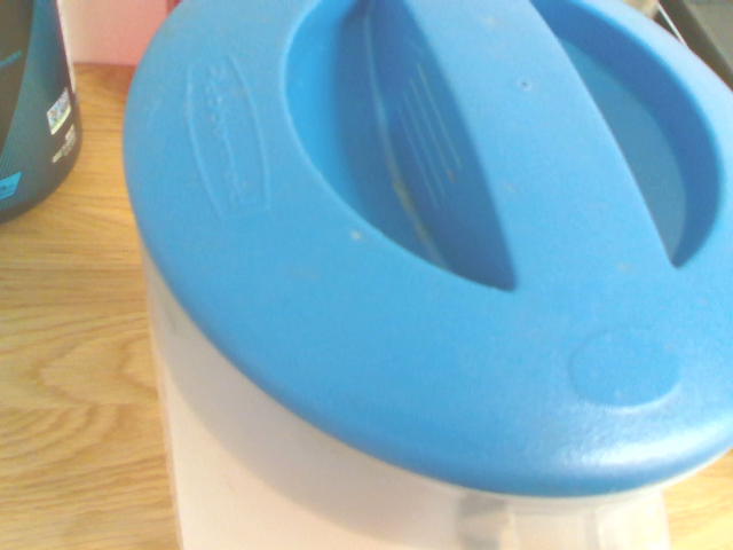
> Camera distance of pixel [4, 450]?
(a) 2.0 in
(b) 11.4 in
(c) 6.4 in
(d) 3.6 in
b
